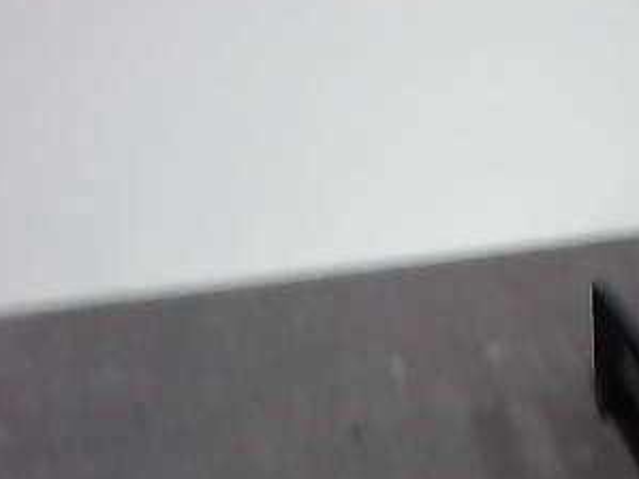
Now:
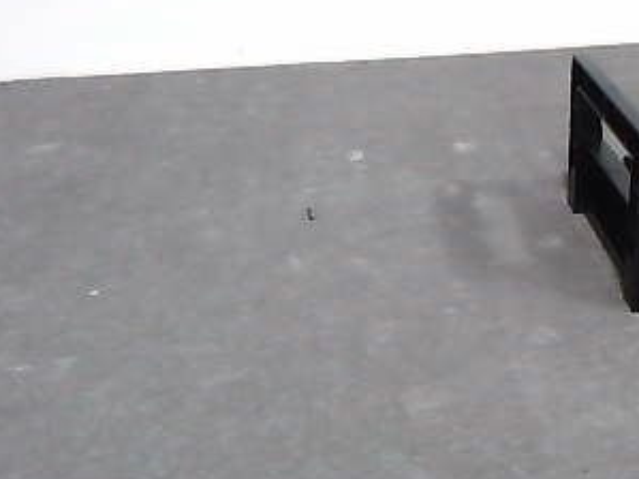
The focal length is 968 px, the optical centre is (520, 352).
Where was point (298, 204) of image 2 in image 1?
[346, 422]
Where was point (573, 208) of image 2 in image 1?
[602, 415]
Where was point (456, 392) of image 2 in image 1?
out of view
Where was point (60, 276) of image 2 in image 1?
out of view
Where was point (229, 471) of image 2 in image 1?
out of view
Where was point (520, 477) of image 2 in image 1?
out of view
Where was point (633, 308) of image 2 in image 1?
out of view
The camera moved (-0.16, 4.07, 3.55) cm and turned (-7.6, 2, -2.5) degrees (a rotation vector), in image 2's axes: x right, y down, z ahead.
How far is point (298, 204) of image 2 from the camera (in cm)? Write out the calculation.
Match in image 1: (346, 422)
Lens distortion: small
With the camera's turn undone = (346, 422) rotated by (7.6, -2, 2.5) degrees = (311, 285)
Disparity in y = 285 - 204 = 81 px
Pixels from centre = 285 - 352 = -67 px
Depth = (focal length * move down - pixels from centre * move ahead) / disparity = (968 * 4.07 - (-67) * 3.55) / 81 = (3939.76 - (-237.85)) / 81 = 4177.61 / 81 = 51.6 cm
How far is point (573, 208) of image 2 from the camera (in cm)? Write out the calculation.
Match in image 1: (602, 415)
Lens distortion: small
With the camera's turn undone = (602, 415) rotated by (7.6, -2, 2.5) degrees = (568, 289)
Disparity in y = 289 - 208 = 81 px
Pixels from centre = 289 - 352 = -63 px
Depth = (focal length * move down - pixels from centre * move ahead) / disparity = (968 * 4.07 - (-63) * 3.55) / 81 = (3939.76 - (-223.65)) / 81 = 4163.41 / 81 = 51.4 cm
